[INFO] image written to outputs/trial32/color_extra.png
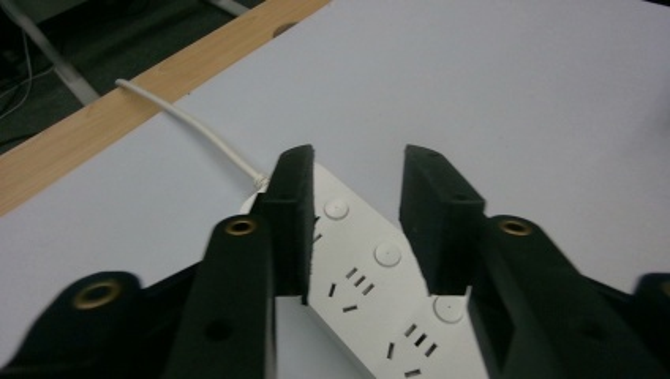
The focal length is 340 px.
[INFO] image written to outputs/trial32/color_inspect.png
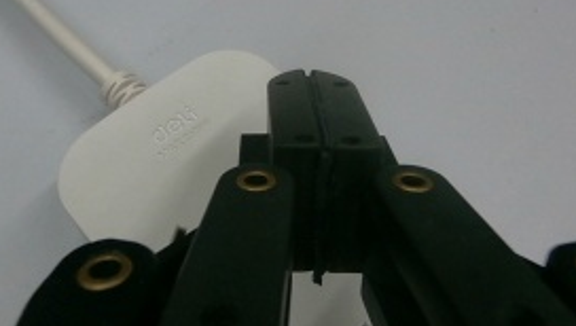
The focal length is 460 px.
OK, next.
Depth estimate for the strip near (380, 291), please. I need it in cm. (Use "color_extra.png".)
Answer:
About 18.2 centimeters.
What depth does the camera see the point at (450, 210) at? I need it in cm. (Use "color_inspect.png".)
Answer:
About 7.2 centimeters.
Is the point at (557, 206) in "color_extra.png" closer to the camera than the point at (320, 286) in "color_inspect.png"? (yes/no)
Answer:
No.
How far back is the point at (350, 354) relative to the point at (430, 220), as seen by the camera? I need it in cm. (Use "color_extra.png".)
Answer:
About 8.6 centimeters.
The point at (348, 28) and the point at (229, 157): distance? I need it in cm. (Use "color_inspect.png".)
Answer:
About 9.7 centimeters.
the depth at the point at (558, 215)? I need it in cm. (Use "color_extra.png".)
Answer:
About 23.6 centimeters.
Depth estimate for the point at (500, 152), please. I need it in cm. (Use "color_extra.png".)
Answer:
About 27.0 centimeters.
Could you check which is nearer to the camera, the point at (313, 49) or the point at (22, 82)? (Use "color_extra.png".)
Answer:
The point at (313, 49).
